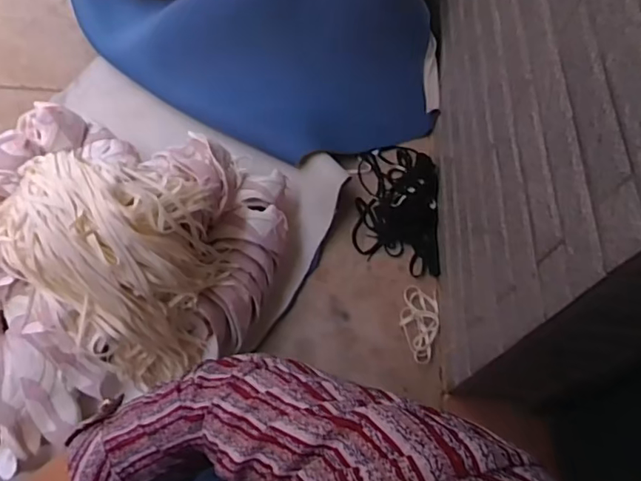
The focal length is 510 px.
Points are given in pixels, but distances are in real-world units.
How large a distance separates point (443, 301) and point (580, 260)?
50.6 cm

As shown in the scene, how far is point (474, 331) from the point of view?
843 mm

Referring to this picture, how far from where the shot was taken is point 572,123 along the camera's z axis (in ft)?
1.923

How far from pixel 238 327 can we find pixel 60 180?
0.372m

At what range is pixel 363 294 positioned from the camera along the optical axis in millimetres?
1072

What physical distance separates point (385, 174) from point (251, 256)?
44.4cm

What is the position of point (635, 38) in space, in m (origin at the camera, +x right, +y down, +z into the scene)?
(0.298, -0.191, 0.486)

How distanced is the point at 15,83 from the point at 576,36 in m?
1.298

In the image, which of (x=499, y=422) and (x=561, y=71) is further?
(x=499, y=422)

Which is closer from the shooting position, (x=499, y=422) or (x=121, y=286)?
(x=121, y=286)

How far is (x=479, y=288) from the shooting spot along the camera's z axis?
0.833 metres

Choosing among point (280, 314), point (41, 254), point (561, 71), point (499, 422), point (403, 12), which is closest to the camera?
point (561, 71)

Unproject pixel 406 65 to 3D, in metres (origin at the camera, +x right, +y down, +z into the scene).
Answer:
(0.209, -0.425, 1.249)

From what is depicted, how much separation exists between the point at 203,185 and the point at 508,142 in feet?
1.595

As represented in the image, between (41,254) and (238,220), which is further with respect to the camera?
(238,220)

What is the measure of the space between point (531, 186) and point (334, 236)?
51.6 cm

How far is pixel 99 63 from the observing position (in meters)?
1.392

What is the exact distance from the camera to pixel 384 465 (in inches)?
8.86

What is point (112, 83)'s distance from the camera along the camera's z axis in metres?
1.357

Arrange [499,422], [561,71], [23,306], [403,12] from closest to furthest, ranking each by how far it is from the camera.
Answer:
1. [561,71]
2. [23,306]
3. [499,422]
4. [403,12]

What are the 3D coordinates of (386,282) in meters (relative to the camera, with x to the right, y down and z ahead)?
(0.139, 0.088, 1.083)

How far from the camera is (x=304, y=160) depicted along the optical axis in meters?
1.170

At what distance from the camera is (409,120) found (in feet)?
4.190
